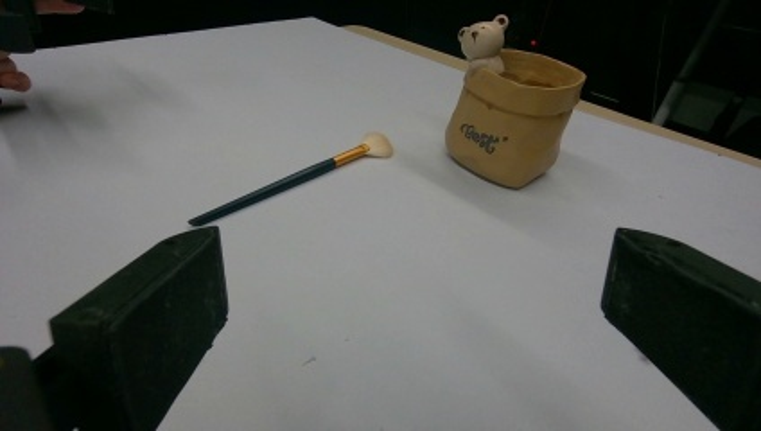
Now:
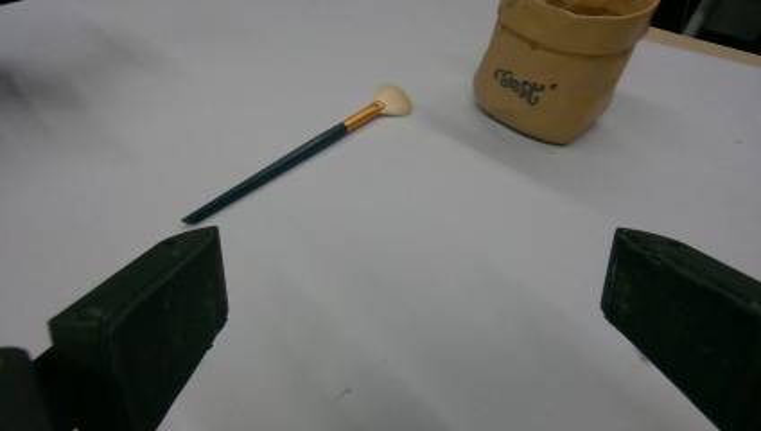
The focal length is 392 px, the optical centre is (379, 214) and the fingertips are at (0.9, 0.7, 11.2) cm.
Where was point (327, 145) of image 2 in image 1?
[317, 175]
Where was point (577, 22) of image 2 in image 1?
[520, 90]
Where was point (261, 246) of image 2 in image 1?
[253, 249]
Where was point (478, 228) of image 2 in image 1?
[439, 246]
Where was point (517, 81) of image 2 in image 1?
[478, 134]
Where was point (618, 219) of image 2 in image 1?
[558, 249]
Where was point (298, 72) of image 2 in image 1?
[299, 118]
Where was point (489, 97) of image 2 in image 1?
[456, 147]
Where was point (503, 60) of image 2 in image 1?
[467, 117]
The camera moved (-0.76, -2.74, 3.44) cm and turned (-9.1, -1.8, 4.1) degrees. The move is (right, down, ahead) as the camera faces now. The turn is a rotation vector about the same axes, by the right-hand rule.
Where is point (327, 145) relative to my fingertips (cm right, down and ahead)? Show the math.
Match in image 1: (317, 175)
Lens distortion: small
Without the rotation = (317, 175) rotated by (9.1, 1.8, -4.1) degrees = (323, 115)
Parallax in y = 115 - 145 = -30 px
Pixels from centre = 115 - 214 = -99 px
Depth = (focal length * move down - pixels from centre * move ahead) / parallax = (392 * (-2.74) - (-99) * 3.44) / (-30) = (-1074.08 - (-340.56)) / (-30) = -733.52 / (-30) = 24.5 cm
Right of the camera = (x - centre x) * depth / focal length = (327 - 379) * 24.5 / 392 = -3.2 cm
Down from the camera = (y - centre y) * depth / focal length = (145 - 214) * 24.5 / 392 = -4.3 cm
Offset = (right, down, depth) - fingertips = (-3.2, -4.3, 24.5) - (0.9, 0.7, 11.2) = (-4.1, -5.0, 13.3) cm
Between the fingers? no
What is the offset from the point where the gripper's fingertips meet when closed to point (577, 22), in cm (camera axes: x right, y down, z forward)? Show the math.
Match in image 1: (520, 90)
Lens distortion: small
Without the rotation = (520, 90) rotated by (9.1, 1.8, -4.1) degrees = (532, 4)
Parallax in x = 532 - 577 = -45 px
Pixels from centre = 532 - 379 = 153 px
Depth = (focal length * move right - pixels from centre * move ahead) / parallax = (392 * (-0.76) - 153 * 3.44) / (-45) = (-297.92 - 526.32) / (-45) = -824.24 / (-45) = 18.3 cm
Right of the camera = (x - centre x) * depth / focal length = (577 - 379) * 18.3 / 392 = 9.2 cm
Down from the camera = (y - centre y) * depth / focal length = (22 - 214) * 18.3 / 392 = -9.0 cm
Offset = (right, down, depth) - fingertips = (9.2, -9.0, 18.3) - (0.9, 0.7, 11.2) = (8.3, -9.7, 7.1) cm
Between the fingers? no
